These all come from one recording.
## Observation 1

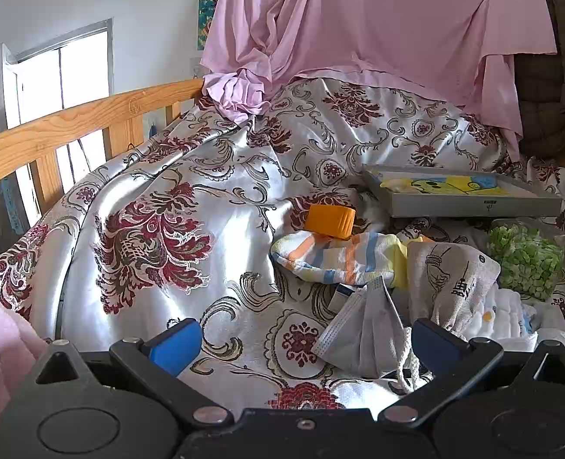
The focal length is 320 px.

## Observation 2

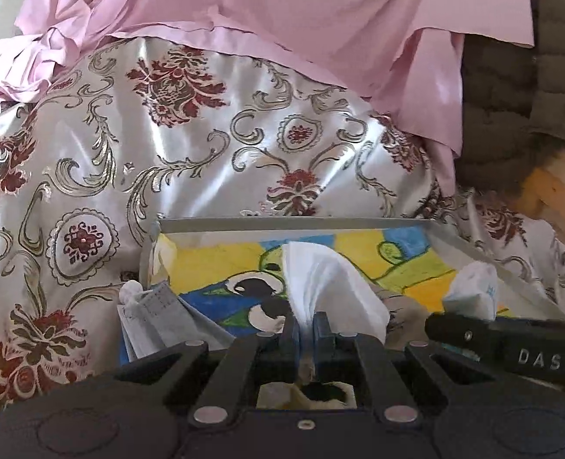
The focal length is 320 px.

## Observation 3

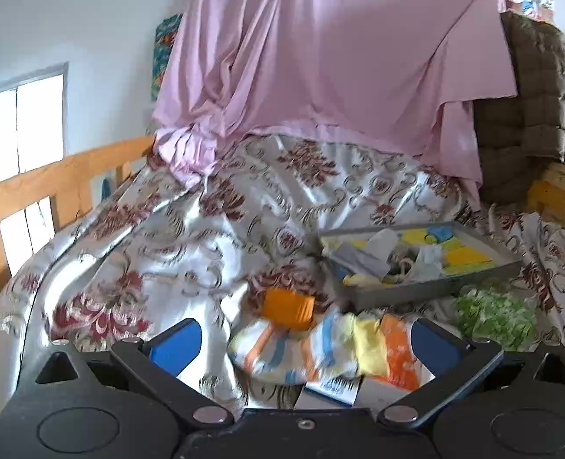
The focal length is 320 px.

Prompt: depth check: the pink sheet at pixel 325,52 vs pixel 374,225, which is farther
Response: the pink sheet at pixel 325,52

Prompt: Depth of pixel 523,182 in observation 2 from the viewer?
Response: 0.524 m

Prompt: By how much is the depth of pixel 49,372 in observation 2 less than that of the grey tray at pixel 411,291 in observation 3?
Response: 0.308 m

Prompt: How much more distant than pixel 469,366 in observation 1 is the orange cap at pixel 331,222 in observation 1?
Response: 0.350 m

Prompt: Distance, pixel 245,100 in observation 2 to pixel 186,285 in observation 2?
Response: 0.290 m

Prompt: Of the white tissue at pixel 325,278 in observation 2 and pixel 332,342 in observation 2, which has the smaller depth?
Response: pixel 332,342 in observation 2

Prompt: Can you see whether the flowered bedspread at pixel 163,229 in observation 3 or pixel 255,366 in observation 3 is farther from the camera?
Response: the flowered bedspread at pixel 163,229 in observation 3

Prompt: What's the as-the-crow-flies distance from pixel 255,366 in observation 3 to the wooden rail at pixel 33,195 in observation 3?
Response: 0.424 m

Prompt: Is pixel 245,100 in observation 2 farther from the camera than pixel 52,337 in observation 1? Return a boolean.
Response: true

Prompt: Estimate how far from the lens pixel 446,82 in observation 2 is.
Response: 0.524 m

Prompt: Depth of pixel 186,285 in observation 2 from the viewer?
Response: 0.280 m

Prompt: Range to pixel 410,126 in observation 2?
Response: 0.565 m

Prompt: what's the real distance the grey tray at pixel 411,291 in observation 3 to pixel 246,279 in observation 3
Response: 0.250 m

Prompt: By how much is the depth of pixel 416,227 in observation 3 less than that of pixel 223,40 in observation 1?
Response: 0.378 m

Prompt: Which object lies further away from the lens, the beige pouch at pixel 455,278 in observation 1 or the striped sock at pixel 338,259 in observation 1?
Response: the striped sock

